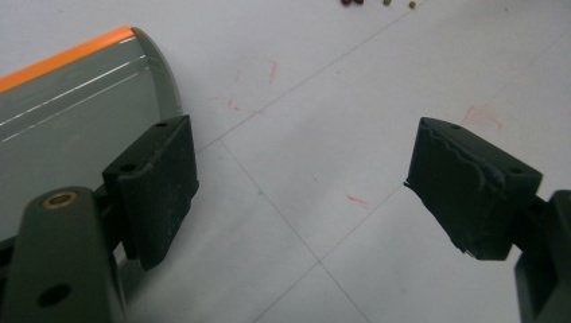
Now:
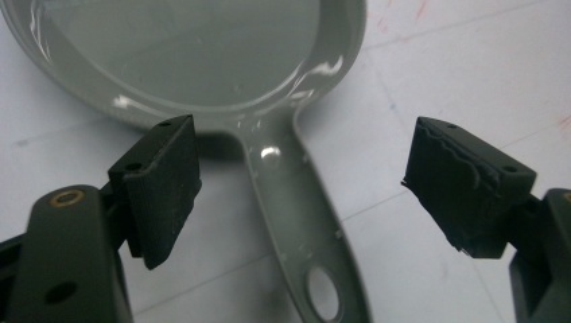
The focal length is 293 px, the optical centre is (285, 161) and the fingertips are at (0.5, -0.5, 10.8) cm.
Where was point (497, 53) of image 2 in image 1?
[364, 90]
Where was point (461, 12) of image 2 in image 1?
[316, 60]
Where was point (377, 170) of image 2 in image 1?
[256, 273]
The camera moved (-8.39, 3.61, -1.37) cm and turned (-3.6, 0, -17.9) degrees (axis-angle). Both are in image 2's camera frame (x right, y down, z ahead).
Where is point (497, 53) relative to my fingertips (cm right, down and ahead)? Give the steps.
In image 1: (364, 90)
Lens distortion: small
Corrected for the turn = (364, 90) rotated by (3.6, 0, 17.9) degrees = (386, 99)
Shift in x = 386 - 497 = -111 px
Pixels from centre = 386 - 285 = 101 px
Depth = (focal length * move right - pixels from centre * move ahead) / shift = (293 * (-8.39) - 101 * (-1.37)) / (-111) = (-2458.27 - (-138.37)) / (-111) = -2319.9 / (-111) = 20.9 cm
Right of the camera: about 15.3 cm
Down from the camera: about -7.8 cm
From the fingertips = (right, down, depth) - fingertips = (15.3, -7.8, 20.9) - (0.5, -0.5, 10.8) = (14.8, -7.3, 10.1) cm
Between the fingers? no
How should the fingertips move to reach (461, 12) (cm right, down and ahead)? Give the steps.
In image 1: (316, 60)
Lens distortion: small
Corrected for the turn = (316, 60) rotated by (3.6, 0, 17.9) degrees = (350, 54)
Shift in x = 350 - 461 = -111 px
Pixels from centre = 350 - 285 = 65 px
Depth = (focal length * move right - pixels from centre * move ahead) / shift = (293 * (-8.39) - 65 * (-1.37)) / (-111) = (-2458.27 - (-89.05)) / (-111) = -2369.22 / (-111) = 21.3 cm
Right of the camera: about 12.9 cm
Down from the camera: about -10.9 cm
From the fingertips = (right, down, depth) - fingertips = (12.9, -10.9, 21.3) - (0.5, -0.5, 10.8) = (12.4, -10.4, 10.5) cm
Between the fingers? no
